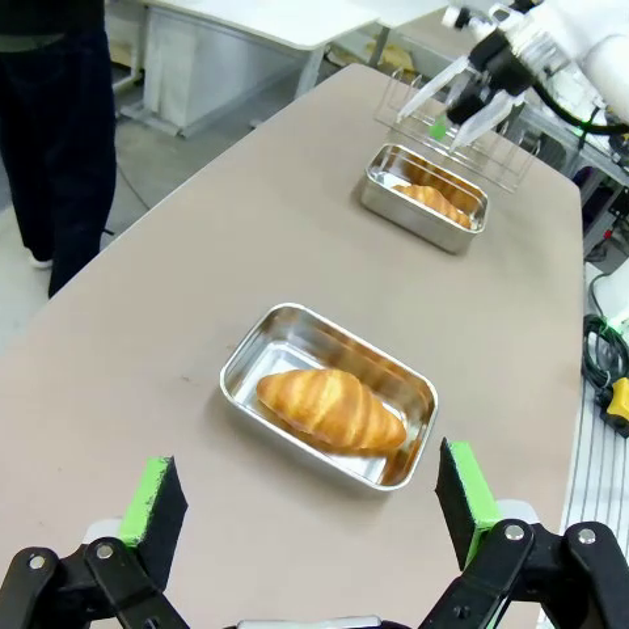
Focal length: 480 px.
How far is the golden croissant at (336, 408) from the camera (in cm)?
45.7
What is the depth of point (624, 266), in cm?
82.6
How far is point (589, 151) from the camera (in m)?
1.56
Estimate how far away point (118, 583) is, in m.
0.09
